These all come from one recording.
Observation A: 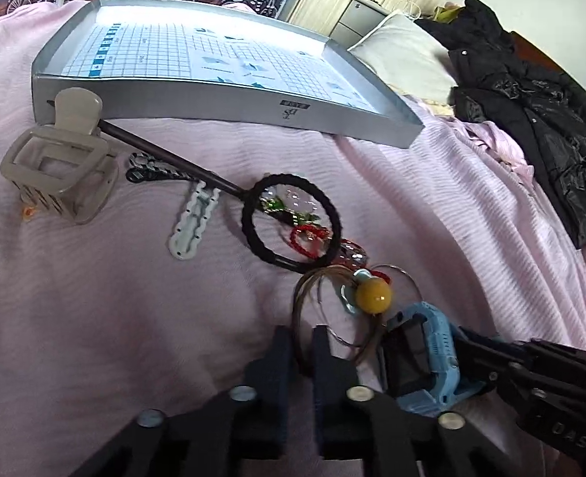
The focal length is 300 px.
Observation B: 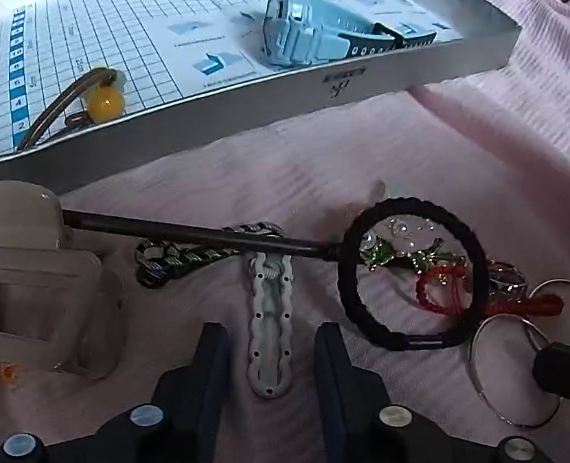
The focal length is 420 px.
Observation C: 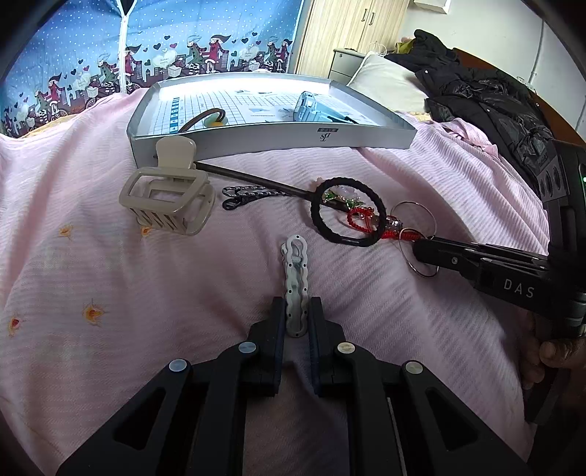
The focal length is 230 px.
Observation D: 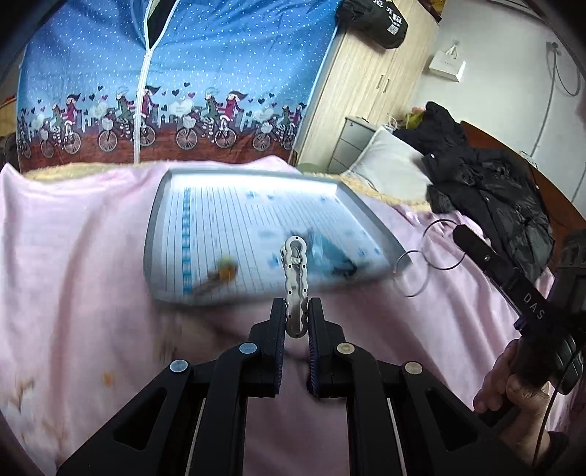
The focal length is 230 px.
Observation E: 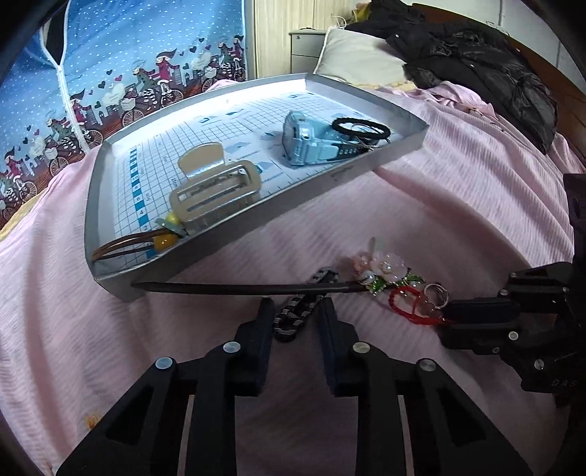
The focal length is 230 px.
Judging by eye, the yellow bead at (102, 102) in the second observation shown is 17.0 centimeters from the camera.
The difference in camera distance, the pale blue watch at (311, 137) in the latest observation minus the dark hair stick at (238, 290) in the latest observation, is 4.1 centimeters.
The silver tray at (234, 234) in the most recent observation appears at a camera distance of 14.1 centimeters.
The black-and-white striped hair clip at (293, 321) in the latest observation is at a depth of 11.4 centimeters.
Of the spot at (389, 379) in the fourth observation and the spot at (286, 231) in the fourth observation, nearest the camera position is the spot at (389, 379) in the fourth observation.
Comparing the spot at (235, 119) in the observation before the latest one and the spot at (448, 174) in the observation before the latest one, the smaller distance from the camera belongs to the spot at (448, 174) in the observation before the latest one.
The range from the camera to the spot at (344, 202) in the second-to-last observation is 45.3 centimeters.
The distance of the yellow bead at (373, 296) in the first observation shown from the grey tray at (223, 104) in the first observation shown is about 15.1 centimeters.
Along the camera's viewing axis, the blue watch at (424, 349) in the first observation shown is 12.0 centimeters out.
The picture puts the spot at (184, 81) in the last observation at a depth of 62.1 centimeters.
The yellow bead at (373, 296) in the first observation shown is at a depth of 14.3 centimeters.
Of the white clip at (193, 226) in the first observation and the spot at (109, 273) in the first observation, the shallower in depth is the spot at (109, 273) in the first observation.
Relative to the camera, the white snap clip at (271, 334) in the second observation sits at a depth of 12.6 centimeters.
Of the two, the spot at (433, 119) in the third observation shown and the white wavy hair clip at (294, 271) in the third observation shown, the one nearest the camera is the white wavy hair clip at (294, 271) in the third observation shown.
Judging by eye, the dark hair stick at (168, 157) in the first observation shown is 14.4 centimeters from the camera.
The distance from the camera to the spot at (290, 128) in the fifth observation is 17.3 centimeters.
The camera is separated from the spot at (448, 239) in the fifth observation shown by 15.1 centimeters.
